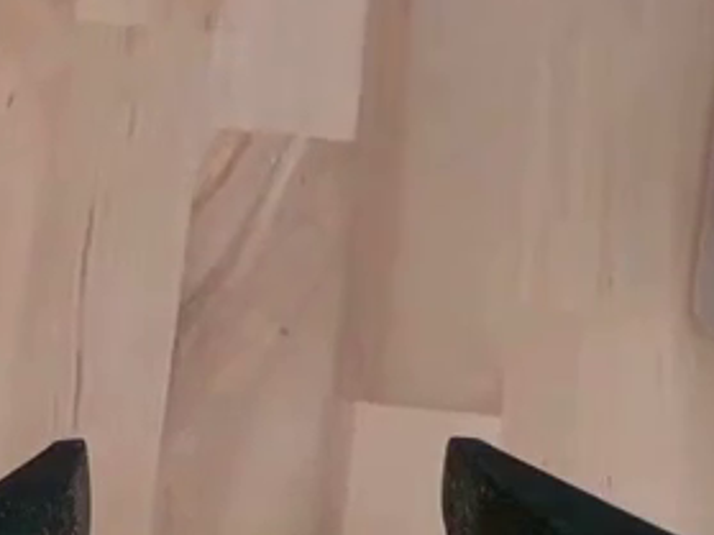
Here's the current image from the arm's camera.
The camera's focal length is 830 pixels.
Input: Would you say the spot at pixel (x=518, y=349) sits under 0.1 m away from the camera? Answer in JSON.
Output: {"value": false}
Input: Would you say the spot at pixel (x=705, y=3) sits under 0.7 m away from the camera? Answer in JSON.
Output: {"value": true}
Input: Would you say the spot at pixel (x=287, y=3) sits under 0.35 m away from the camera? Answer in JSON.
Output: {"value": true}
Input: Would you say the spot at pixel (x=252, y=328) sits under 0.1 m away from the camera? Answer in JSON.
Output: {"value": false}
